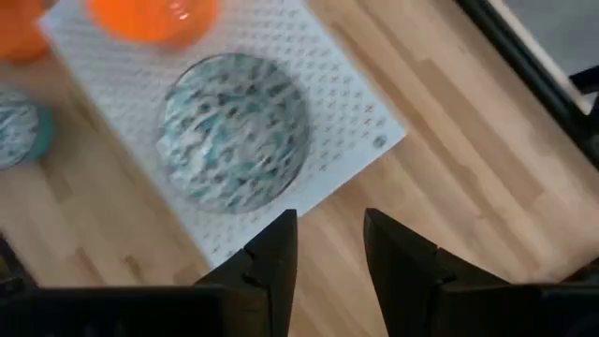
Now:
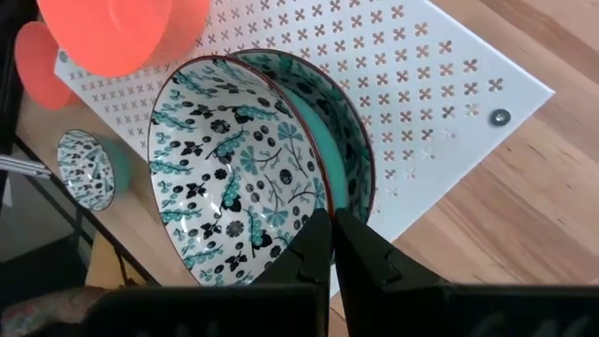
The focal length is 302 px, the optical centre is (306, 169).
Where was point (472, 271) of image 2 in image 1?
[348, 276]
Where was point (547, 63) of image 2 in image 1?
[412, 135]
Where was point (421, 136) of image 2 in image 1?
[335, 144]
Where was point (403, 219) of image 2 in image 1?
[314, 198]
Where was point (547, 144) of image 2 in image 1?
[406, 187]
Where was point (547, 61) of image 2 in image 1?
[412, 134]
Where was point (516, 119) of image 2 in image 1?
[387, 144]
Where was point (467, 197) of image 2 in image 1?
[354, 216]
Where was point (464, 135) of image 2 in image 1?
[359, 148]
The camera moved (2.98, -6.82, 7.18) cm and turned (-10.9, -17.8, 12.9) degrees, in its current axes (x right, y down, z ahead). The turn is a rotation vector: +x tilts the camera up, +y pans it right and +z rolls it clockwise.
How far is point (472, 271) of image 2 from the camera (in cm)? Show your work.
In image 1: (348, 276)
Lens distortion: small
With the camera's turn undone = (348, 276) rotated by (10.9, 17.8, -12.9) degrees = (465, 199)
Disparity in y = 199 - 271 = -72 px
Pixels from centre = 199 - 169 = 30 px
Depth = (focal length · move down - pixels from centre · move ahead) / disparity = (302 · (-6.82) - 30 · 7.18) / (-72) = (-2059.64 - 215.4) / (-72) = -2275.04 / (-72) = 31.6 cm
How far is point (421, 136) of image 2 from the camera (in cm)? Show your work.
In image 1: (335, 144)
Lens distortion: small
With the camera's turn undone = (335, 144) rotated by (10.9, 17.8, -12.9) degrees = (424, 62)
Disparity in y = 62 - 136 = -74 px
Pixels from centre = 62 - 169 = -107 px
Depth = (focal length · move down - pixels from centre · move ahead) / disparity = (302 · (-6.82) - (-107) · 7.18) / (-74) = (-2059.64 - (-768.26)) / (-74) = -1291.38 / (-74) = 17.5 cm
